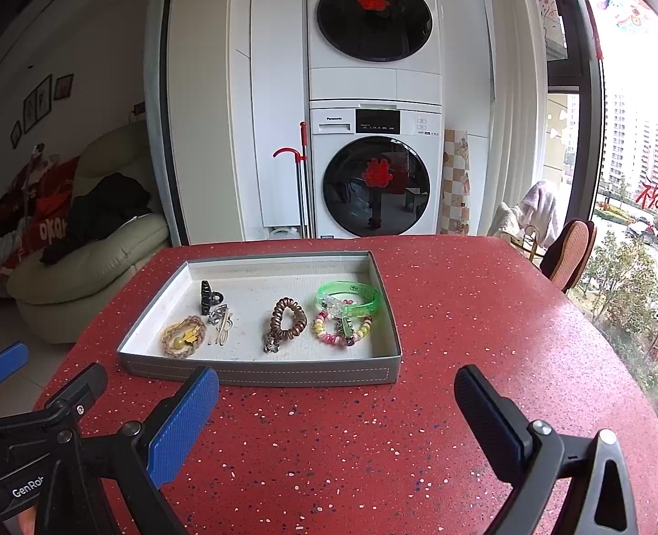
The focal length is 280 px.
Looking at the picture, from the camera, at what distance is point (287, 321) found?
32.1 centimetres

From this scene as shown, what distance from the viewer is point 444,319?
1.043 feet

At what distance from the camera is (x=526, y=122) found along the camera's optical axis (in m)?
0.789

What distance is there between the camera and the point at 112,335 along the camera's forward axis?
12.11 inches

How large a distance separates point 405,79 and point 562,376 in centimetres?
123.4

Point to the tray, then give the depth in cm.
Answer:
(261,376), 23.2 cm

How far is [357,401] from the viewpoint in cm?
22.5

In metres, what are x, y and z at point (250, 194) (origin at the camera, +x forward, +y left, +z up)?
(1.168, 0.344, 0.319)

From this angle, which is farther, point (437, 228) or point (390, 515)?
point (437, 228)

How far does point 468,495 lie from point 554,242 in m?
0.815

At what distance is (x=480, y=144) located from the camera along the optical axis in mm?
1268

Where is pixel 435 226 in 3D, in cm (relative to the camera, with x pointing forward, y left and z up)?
(134.9, -54.0, 21.3)

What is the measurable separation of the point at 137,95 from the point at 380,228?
6.575 ft

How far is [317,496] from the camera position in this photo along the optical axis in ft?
0.486

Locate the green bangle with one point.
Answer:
[349, 298]

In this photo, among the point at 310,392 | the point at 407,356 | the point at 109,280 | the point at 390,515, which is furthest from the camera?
the point at 109,280

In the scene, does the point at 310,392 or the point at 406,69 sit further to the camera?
the point at 406,69

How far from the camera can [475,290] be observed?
368 millimetres

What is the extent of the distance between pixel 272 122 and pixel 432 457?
1327mm
